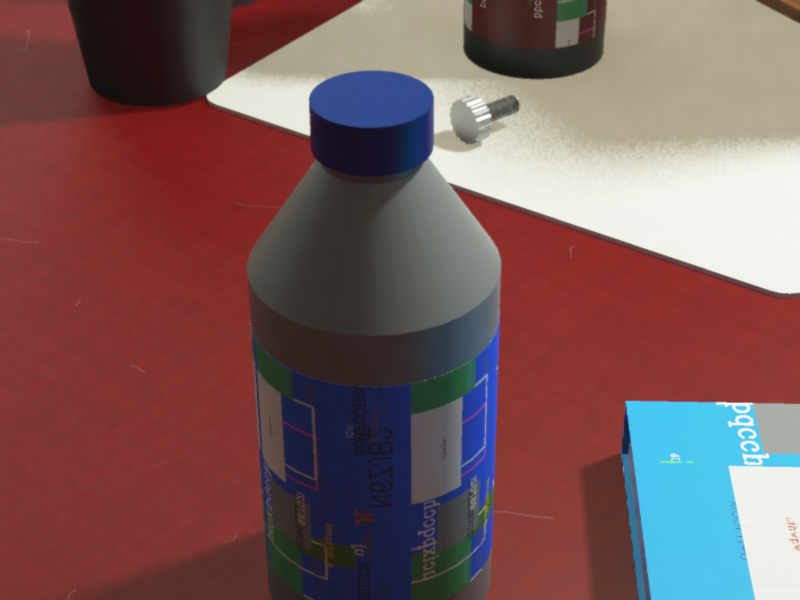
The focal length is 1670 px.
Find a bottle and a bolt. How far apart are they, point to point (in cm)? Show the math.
Bottle: pixel (375, 360), depth ≈ 40.2 cm
Bolt: pixel (479, 116), depth ≈ 68.4 cm
Gap in the image plane ≈ 9.8 cm
Depth gap = 68.4 − 40.2 = 28.2 cm
Total distance = √(gap in the image plane² + depth gap²) = √(9.8² + 28.2²) = 29.9 cm
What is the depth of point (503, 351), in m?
0.575
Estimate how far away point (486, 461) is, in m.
0.443
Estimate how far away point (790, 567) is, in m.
0.454
